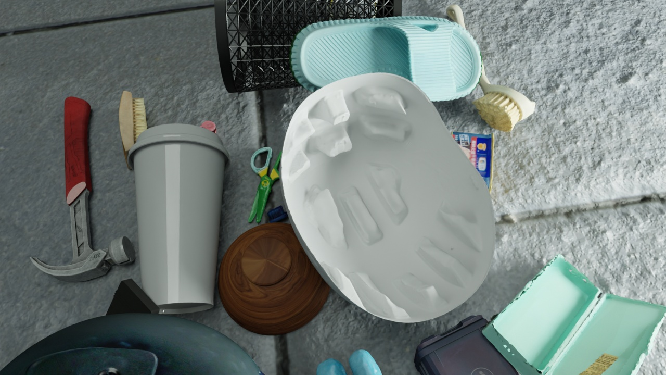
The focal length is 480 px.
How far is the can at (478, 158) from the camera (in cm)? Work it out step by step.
Edge pixels: (451, 132), (491, 190)
Physical size across the view ≈ 9.6 cm
Size in pixels = √((491 − 451)² + (190 − 132)²) = 70 px
Distance from the camera = focal length × physical size ÷ size in pixels = 480 × 9.6 ÷ 70 = 65.8 cm
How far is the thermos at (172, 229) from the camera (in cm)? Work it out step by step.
Edge pixels: (178, 123), (178, 313)
Physical size across the view ≈ 24.4 cm
Size in pixels = 313 − 123 = 190 px
Distance from the camera = focal length × physical size ÷ size in pixels = 480 × 24.4 ÷ 190 = 61.6 cm
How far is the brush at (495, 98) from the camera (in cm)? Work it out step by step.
Edge pixels: (445, 10), (529, 116)
Physical size across the view ≈ 21.1 cm
Size in pixels = √((529 − 445)² + (116 − 10)²) = 135 px
Distance from the camera = focal length × physical size ÷ size in pixels = 480 × 21.1 ÷ 135 = 75.0 cm
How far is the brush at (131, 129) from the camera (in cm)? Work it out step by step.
Edge pixels: (122, 92), (131, 167)
Physical size across the view ≈ 11.5 cm
Size in pixels = √((131 − 122)² + (167 − 92)²) = 76 px
Distance from the camera = focal length × physical size ÷ size in pixels = 480 × 11.5 ÷ 76 = 72.6 cm
